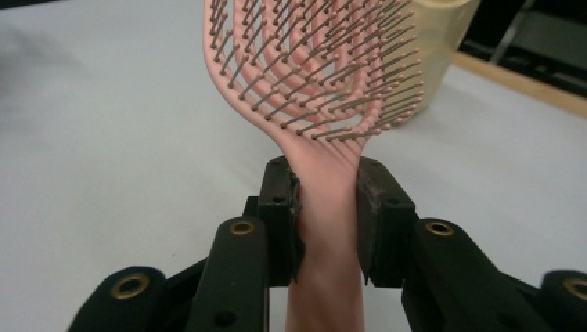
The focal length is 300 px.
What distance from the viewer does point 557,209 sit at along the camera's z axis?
226 millimetres

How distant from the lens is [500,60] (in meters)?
1.469

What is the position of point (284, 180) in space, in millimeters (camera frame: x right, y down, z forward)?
(-2, 4, 84)

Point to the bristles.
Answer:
(326, 68)

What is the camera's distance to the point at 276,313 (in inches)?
6.44

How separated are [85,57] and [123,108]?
0.115 meters

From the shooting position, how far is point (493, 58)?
1.475m

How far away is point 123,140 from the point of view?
24.6cm

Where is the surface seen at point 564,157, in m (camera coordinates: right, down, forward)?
(0.245, -0.008, 0.270)

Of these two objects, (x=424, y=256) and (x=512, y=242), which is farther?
(x=512, y=242)

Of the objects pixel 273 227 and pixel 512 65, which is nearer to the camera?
pixel 273 227

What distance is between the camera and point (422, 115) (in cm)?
30.0

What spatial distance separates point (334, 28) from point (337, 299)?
0.076 metres

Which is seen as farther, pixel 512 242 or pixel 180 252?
pixel 512 242

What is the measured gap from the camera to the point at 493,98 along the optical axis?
332 millimetres

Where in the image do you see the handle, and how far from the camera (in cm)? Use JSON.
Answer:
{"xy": [326, 228], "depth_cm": 8.6}

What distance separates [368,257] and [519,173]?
0.244m

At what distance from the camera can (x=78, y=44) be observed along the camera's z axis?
34.7 cm

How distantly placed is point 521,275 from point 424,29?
17.5 centimetres
